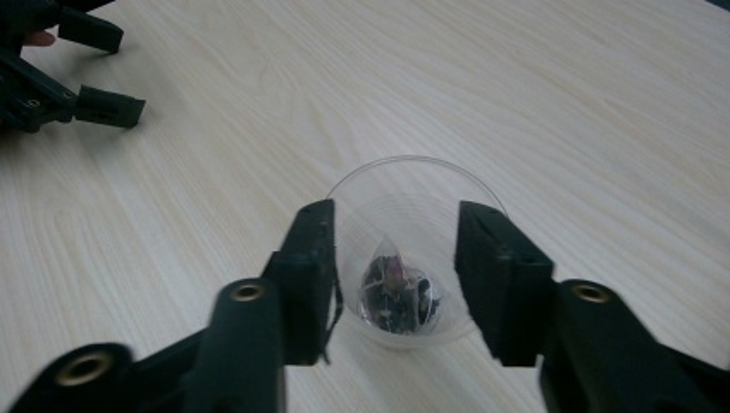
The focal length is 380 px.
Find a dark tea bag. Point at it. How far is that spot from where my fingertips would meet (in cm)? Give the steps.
Where the fingertips would meet: pixel (394, 228), depth ≈ 11.2 cm
Dark tea bag: pixel (396, 298), depth ≈ 20.9 cm
Ahead = object depth − fingertip depth = 20.9 − 11.2 = 9.7 cm
Right of the fingertips ≈ 0.9 cm
Down from the fingertips ≈ 4.5 cm
Total distance = √(ahead² + right² + down²) = √(9.7² + 0.9² + 4.5²) = 10.7 cm
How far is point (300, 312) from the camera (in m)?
0.076
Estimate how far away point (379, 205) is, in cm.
24.3
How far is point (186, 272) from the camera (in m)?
0.225
